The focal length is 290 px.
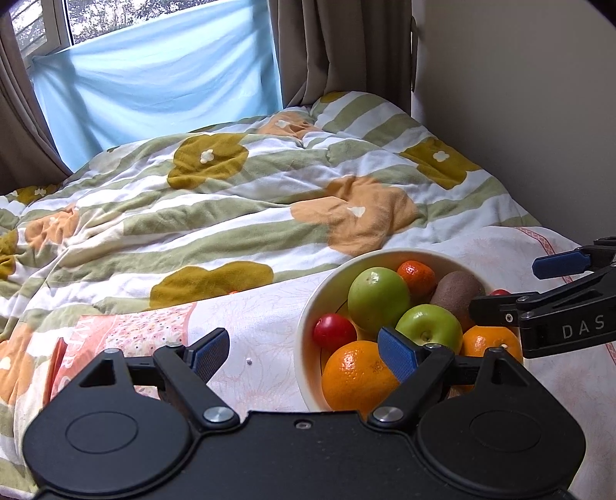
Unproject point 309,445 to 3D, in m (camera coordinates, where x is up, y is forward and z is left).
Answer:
(-0.038, 0.053, -0.001)

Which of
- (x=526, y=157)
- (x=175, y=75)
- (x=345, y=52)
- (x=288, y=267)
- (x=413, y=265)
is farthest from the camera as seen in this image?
(x=175, y=75)

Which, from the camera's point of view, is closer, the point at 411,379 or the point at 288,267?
the point at 411,379

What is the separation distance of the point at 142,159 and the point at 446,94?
119.2 centimetres

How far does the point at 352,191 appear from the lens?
26.80 inches

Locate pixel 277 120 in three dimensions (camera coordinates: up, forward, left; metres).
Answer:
(0.542, 0.961, 0.099)

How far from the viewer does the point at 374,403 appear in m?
0.168

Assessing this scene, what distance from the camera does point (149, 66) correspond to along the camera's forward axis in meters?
0.903

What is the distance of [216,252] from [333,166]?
14.79 inches

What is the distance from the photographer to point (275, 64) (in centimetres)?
108.0

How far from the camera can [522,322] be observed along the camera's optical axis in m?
0.105

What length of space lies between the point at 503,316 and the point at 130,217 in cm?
76.9

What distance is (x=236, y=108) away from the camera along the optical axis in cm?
118.3

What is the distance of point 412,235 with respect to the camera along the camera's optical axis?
58.5 cm

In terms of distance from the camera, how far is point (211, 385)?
0.729 feet

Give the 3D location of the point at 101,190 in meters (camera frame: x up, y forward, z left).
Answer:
(0.260, 0.768, 0.683)

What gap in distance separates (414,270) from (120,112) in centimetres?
141.8

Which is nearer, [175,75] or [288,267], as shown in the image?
[288,267]

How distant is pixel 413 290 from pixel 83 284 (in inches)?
28.38

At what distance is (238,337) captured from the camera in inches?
9.90

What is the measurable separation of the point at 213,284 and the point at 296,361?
36.1cm

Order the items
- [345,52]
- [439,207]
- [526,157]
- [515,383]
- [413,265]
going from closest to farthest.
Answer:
[515,383]
[413,265]
[439,207]
[526,157]
[345,52]

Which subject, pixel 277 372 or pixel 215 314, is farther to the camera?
pixel 215 314
